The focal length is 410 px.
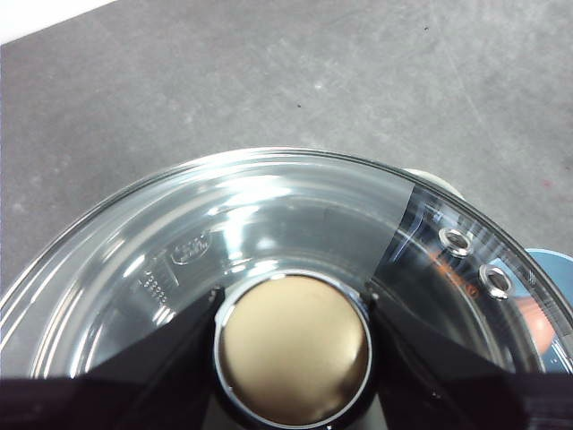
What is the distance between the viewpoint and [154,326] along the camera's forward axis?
164 millimetres

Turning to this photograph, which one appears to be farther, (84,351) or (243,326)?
(84,351)

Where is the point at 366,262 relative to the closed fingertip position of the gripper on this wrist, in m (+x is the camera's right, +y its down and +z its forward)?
(0.032, -0.006, 0.047)

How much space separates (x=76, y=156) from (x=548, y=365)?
416mm

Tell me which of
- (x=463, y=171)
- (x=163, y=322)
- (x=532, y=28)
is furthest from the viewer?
(x=532, y=28)

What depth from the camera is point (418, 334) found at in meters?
0.095

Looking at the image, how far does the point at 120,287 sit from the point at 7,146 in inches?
13.59

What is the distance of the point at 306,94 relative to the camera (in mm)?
461

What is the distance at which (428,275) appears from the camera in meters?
0.164

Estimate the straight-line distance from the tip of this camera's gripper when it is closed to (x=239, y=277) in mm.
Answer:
53

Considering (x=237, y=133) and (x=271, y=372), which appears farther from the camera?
(x=237, y=133)

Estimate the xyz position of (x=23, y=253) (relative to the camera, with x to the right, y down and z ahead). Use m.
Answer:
(-0.233, 0.032, 0.353)

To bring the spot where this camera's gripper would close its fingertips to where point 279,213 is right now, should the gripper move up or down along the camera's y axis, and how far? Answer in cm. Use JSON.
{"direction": "up", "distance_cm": 2.8}

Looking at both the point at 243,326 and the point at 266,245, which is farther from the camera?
the point at 266,245

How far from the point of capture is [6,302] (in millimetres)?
142

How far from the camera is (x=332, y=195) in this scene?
0.181m

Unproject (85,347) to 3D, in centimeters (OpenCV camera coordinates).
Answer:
(-7.5, 4.8, 14.8)

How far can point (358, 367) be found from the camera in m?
0.100

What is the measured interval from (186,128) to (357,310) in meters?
0.364

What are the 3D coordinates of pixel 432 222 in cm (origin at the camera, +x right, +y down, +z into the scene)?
(5.8, 0.3, 16.9)

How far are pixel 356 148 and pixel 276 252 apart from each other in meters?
0.266

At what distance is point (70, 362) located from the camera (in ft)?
0.472

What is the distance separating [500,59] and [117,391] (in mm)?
568

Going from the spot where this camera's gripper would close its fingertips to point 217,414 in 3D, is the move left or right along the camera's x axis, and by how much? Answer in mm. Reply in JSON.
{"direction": "left", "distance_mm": 20}

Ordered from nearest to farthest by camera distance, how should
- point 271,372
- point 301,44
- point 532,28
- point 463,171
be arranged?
point 271,372 → point 463,171 → point 301,44 → point 532,28

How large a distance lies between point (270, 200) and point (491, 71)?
432 mm

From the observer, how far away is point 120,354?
0.287 ft
